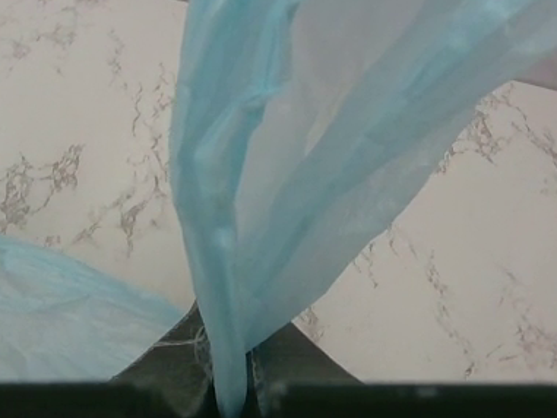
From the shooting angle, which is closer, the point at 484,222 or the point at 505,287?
the point at 505,287

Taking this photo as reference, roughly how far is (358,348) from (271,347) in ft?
1.067

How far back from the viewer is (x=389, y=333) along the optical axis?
41.1cm

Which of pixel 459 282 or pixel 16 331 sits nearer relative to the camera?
pixel 16 331

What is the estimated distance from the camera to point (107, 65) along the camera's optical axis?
0.561m

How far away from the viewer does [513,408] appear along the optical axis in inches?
1.34

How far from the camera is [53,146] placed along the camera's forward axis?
19.72 inches

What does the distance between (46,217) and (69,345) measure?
11.6 centimetres

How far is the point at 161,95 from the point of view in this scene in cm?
53.8

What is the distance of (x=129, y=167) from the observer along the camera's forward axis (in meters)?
0.490

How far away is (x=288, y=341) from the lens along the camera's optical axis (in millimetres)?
96

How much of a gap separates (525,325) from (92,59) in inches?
18.01

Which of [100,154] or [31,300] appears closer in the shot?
[31,300]

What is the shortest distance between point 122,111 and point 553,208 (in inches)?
15.06

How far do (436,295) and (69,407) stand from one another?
0.419 meters

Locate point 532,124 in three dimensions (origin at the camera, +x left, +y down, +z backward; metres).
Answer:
(-0.228, -0.076, -0.526)

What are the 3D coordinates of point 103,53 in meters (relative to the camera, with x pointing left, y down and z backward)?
(0.179, -0.159, -0.570)

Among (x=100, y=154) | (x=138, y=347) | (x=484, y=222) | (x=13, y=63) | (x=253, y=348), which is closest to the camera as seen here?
(x=253, y=348)

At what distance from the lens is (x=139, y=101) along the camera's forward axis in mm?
533

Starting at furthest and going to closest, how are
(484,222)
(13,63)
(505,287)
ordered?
(13,63) → (484,222) → (505,287)

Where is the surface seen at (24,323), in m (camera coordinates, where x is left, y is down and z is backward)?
(0.187, 0.084, -0.409)

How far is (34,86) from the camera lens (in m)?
0.542

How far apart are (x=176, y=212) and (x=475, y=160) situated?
26.0cm
